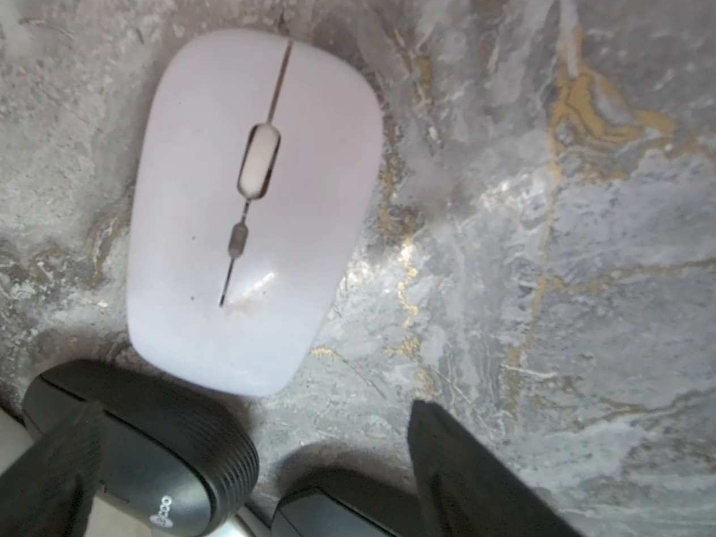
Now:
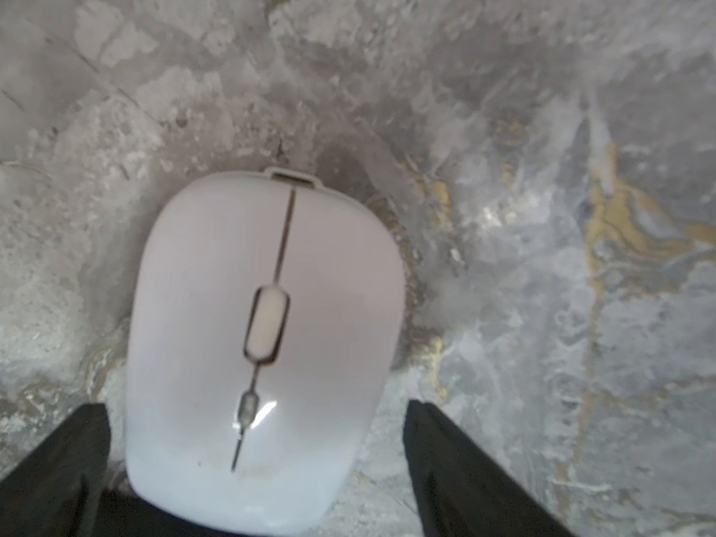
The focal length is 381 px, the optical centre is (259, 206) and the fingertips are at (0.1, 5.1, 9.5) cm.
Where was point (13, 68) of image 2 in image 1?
out of view
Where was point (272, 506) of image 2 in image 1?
[253, 355]
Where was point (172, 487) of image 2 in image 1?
[165, 330]
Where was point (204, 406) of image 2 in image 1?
[200, 238]
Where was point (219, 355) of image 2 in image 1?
[215, 189]
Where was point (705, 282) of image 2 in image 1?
[653, 170]
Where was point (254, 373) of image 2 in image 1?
[245, 208]
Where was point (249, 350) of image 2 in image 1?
[242, 184]
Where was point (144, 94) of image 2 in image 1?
out of view
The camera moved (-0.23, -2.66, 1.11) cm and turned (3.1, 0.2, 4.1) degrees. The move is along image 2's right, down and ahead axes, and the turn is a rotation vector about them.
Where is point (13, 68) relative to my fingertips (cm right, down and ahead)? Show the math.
Same point in image 1: out of view, so can't triangulate
Depth by eye ~ 8.4 cm
Right of the camera ~ -5.4 cm
Down from the camera ~ -2.8 cm
From the fingertips = (right, down, depth) - fingertips = (-5.4, -2.8, 8.4) - (0.1, 5.1, 9.5) = (-5.5, -7.9, -1.1) cm
If I closed now, would that point be between the fingertips? no
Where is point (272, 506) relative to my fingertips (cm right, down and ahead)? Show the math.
Same point in image 1: (253, 355)
Lens distortion: small
Corrected for the turn = (253, 355) rotated by (-3.1, -0.2, -4.1) degrees = (263, 379)
Parallax in y = 379 - 506 = -127 px
Pixels from centre = 379 - 206 = 173 px
Depth = (focal length * move down - pixels from centre * move ahead) / parallax = (381 * (-2.66) - 173 * 1.11) / (-127) = (-1013.46 - 192.03) / (-127) = -1205.49 / (-127) = 9.5 cm
Right of the camera ~ 0.3 cm
Down from the camera ~ 7.0 cm
From the fingertips = (right, down, depth) - fingertips = (0.3, 7.0, 9.5) - (0.1, 5.1, 9.5) = (0.2, 1.9, 0.0) cm
If I closed now, would that point be between the fingertips? maybe
